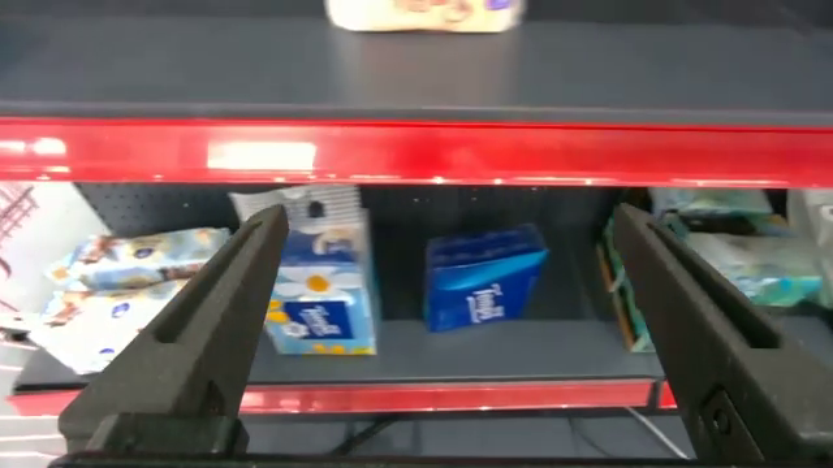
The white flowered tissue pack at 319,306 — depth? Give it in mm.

505 mm

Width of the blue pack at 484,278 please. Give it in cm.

14.8 cm

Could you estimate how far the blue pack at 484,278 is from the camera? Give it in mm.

542 mm

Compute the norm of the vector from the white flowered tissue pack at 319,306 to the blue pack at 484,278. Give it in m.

0.205 m

